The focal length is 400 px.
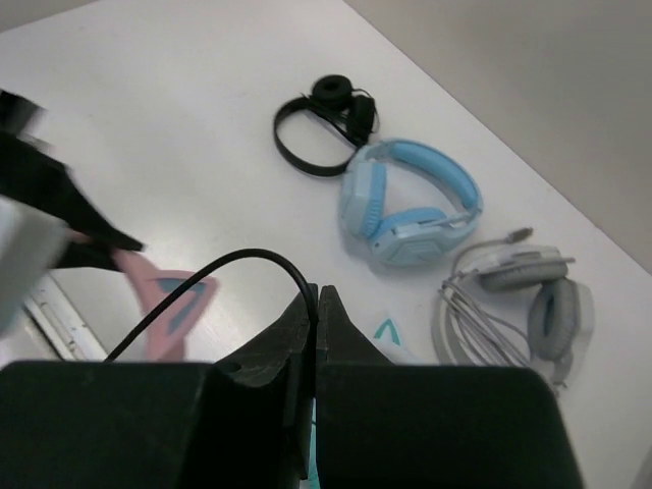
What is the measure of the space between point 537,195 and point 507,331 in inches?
10.26

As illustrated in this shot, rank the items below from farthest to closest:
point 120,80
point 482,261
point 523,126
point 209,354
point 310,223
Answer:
point 523,126
point 120,80
point 310,223
point 482,261
point 209,354

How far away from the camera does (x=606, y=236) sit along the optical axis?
0.676m

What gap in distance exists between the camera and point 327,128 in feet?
2.162

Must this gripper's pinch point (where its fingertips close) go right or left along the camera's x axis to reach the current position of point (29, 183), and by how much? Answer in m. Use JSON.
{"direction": "left", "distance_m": 0.119}

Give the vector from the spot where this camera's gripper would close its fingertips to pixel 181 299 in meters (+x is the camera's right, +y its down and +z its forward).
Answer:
(-0.078, 0.013, 0.071)

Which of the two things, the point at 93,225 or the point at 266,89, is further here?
the point at 266,89

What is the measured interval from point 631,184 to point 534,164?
0.491ft

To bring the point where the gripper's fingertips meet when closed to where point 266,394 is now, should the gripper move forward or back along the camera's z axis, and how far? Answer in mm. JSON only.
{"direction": "back", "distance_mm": 105}

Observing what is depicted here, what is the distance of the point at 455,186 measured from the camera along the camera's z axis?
616 millimetres

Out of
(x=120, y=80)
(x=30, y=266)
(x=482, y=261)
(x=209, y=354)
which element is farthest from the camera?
(x=120, y=80)

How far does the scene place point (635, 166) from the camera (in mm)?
584

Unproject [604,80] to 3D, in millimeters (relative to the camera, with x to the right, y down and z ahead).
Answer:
(376, -224, 551)

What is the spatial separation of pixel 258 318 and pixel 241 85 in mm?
394

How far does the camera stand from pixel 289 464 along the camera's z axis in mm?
69

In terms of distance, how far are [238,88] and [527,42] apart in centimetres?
45.6

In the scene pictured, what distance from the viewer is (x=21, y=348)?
443mm

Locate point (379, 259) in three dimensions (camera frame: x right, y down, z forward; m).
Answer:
(0.059, 0.024, 0.535)

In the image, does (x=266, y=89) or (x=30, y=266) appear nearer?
(x=30, y=266)

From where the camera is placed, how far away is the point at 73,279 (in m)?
0.489

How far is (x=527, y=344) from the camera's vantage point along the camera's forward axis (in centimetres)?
56.5

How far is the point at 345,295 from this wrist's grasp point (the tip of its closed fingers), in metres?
0.401

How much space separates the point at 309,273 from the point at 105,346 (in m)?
0.261

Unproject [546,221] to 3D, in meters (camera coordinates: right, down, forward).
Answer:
(0.355, -0.034, 0.666)

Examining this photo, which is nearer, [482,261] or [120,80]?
[482,261]

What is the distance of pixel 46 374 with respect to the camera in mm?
33

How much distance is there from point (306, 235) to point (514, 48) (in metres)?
0.435
